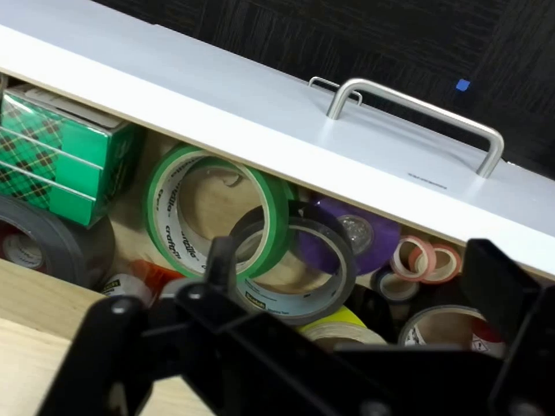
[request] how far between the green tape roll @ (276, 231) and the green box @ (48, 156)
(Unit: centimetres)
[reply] 14.6
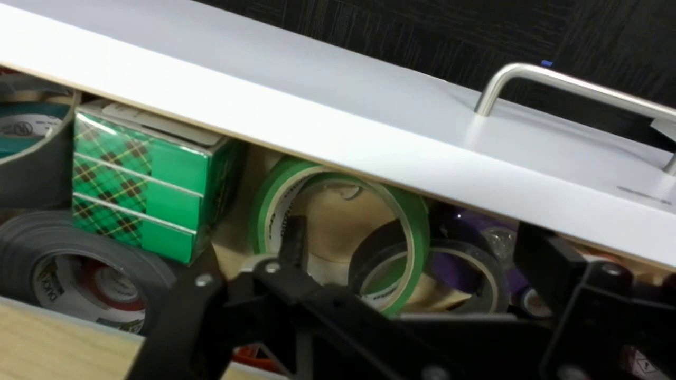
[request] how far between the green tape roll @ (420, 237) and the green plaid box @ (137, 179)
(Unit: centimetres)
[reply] 14.3
